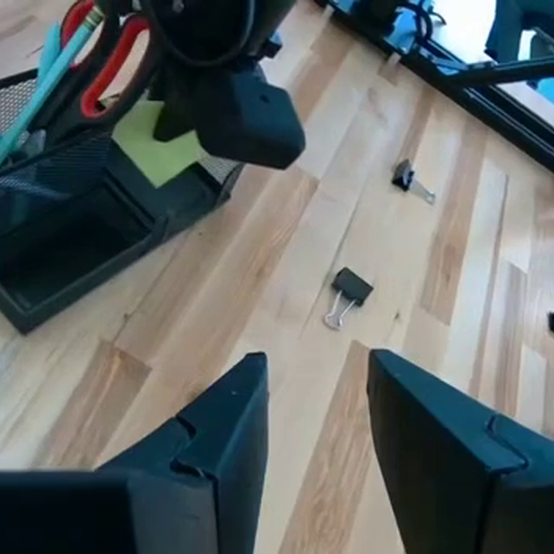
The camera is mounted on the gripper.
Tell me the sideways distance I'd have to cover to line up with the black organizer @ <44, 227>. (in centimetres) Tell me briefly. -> Something like 16.9 centimetres left.
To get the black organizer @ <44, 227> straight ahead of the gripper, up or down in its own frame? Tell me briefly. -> You'd move down.
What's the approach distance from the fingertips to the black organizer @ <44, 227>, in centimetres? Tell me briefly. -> That'd be 24.7 centimetres.
